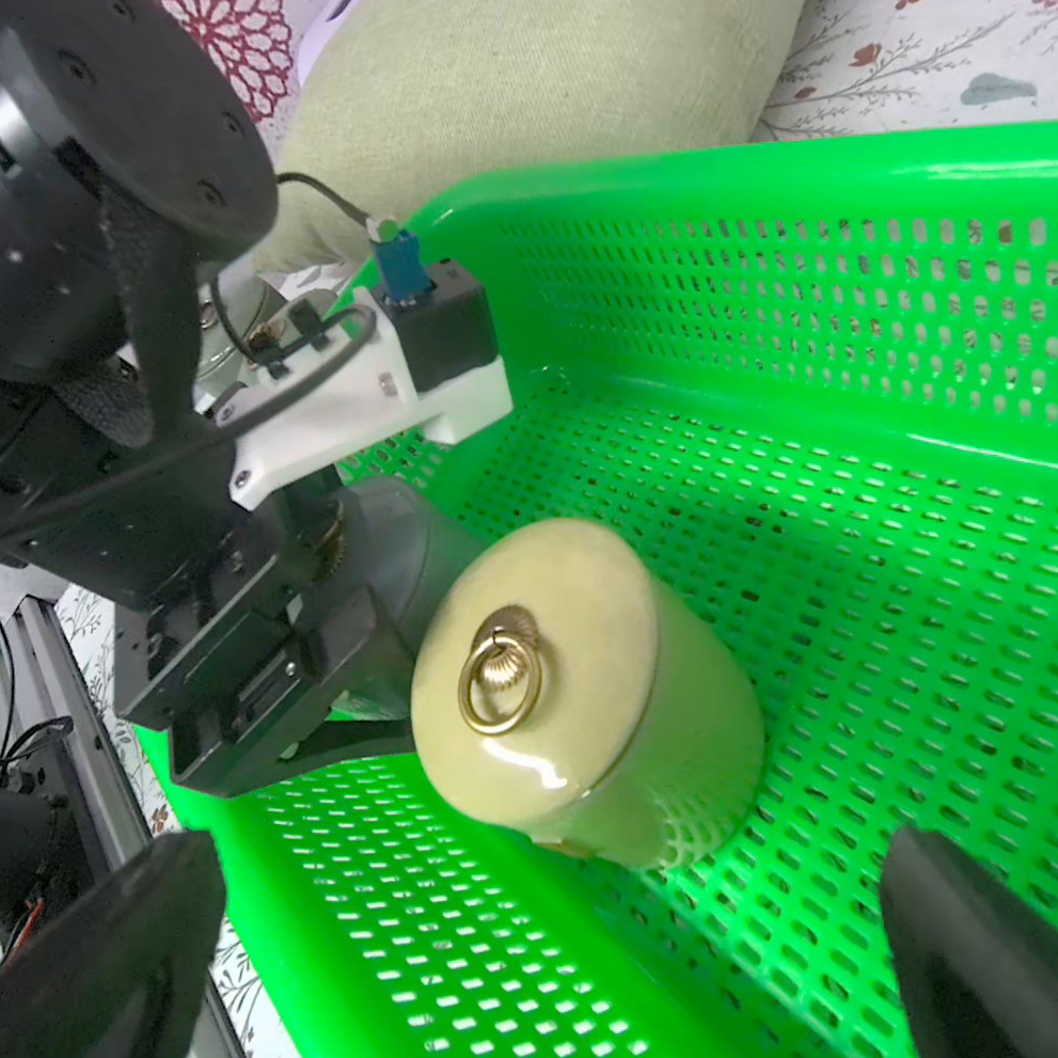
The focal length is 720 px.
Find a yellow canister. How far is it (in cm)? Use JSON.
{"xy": [583, 707], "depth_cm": 17.1}
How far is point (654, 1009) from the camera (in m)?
0.208
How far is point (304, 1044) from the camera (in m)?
0.167
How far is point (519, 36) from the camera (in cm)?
34.5
